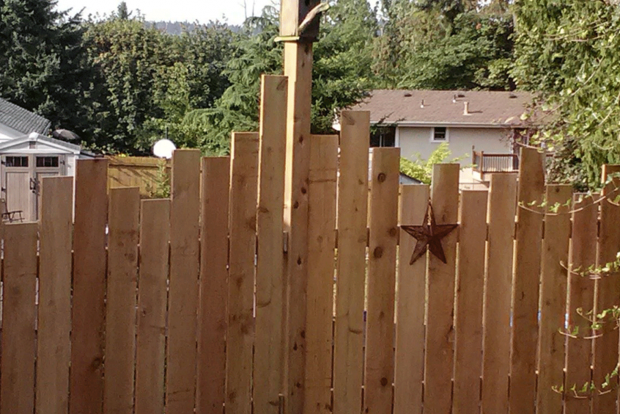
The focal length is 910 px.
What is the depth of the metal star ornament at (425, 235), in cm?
407.0
